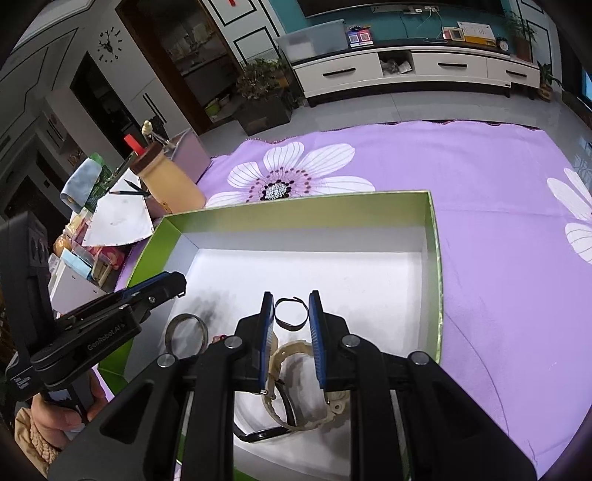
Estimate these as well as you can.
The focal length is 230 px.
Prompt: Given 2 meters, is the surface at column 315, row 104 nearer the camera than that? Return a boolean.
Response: true

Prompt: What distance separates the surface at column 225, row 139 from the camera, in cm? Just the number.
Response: 183.2

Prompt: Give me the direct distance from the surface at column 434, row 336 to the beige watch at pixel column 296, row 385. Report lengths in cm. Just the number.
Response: 11.5

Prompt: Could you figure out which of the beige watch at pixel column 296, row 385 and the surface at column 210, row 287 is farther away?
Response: surface at column 210, row 287

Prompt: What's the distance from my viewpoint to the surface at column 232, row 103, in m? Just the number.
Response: 2.778

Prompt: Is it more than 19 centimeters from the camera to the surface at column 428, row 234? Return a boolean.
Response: false

